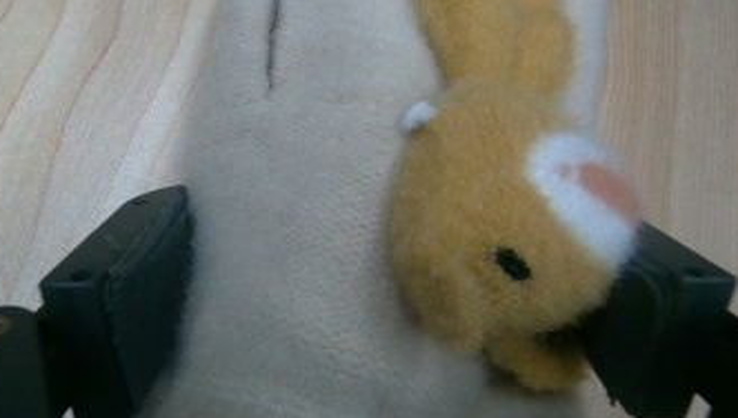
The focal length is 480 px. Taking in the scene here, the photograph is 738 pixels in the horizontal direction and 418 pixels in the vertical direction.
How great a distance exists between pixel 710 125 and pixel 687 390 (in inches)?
3.63

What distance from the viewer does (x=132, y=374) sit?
2.72 inches

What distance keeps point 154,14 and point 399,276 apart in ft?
0.329

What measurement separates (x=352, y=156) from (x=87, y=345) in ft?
0.155

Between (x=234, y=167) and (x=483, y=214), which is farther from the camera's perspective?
(x=234, y=167)

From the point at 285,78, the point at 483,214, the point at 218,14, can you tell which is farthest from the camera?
the point at 218,14

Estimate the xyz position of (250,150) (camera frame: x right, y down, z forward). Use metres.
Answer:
(-0.021, -0.010, 0.082)

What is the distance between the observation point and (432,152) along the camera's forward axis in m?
0.068

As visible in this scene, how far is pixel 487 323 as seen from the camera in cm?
6.8

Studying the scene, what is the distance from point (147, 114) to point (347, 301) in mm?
75

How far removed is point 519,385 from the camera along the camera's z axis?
0.251 ft

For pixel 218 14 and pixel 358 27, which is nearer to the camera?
pixel 358 27

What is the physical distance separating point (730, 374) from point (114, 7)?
0.478ft

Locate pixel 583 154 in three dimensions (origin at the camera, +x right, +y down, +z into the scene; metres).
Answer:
(0.027, -0.007, 0.063)

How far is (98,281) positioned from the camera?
6.3 centimetres

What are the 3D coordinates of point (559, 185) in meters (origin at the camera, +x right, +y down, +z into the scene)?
(0.023, -0.003, 0.061)

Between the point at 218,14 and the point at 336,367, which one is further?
the point at 218,14

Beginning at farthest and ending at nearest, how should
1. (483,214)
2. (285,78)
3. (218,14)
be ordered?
1. (218,14)
2. (285,78)
3. (483,214)

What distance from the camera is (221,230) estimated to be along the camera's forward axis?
3.23 inches

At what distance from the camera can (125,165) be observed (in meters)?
0.107

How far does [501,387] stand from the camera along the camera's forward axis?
0.075m

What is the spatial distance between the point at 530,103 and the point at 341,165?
0.090 ft

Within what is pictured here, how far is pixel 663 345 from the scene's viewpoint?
7.0cm
